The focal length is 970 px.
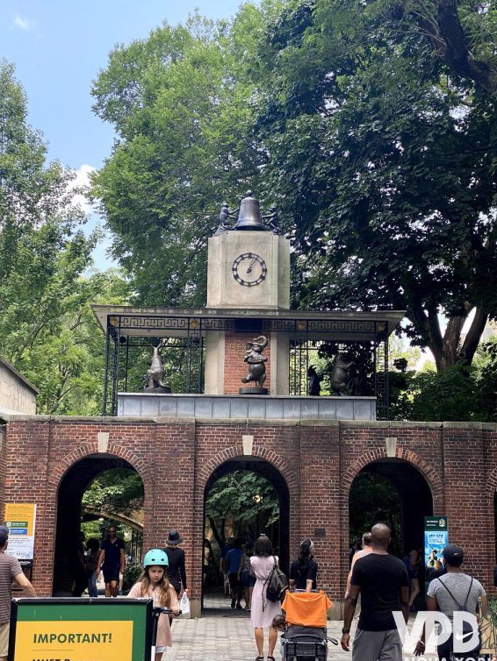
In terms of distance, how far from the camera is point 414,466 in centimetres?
2149

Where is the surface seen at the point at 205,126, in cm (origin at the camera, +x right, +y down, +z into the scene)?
(-158, -742, 3535)

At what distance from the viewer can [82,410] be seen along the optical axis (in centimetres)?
4452

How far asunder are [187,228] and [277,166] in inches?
235

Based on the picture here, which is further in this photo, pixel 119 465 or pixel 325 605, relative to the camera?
pixel 119 465

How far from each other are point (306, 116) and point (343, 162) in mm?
1924

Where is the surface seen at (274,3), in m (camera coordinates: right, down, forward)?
(1.02, -12.93, 38.34)

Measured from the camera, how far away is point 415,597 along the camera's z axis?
21.7 m

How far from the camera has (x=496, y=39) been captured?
2432 centimetres

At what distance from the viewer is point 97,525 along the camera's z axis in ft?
153

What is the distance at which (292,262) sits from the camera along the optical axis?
31382 millimetres

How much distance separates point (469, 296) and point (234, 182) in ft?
34.5

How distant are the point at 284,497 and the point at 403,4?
1295 cm

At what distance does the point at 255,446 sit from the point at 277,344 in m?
3.69

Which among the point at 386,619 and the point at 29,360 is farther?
the point at 29,360

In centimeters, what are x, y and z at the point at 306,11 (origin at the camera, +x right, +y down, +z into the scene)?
(173, -958, 2918)

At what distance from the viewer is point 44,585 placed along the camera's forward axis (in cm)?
1987

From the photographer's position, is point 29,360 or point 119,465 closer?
point 119,465

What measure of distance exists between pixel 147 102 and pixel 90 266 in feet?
22.6

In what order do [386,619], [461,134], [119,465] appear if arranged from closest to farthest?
[386,619] < [119,465] < [461,134]

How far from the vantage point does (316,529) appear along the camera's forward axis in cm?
2019

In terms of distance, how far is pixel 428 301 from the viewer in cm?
2836

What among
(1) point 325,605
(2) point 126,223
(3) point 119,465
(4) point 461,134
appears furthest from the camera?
(2) point 126,223
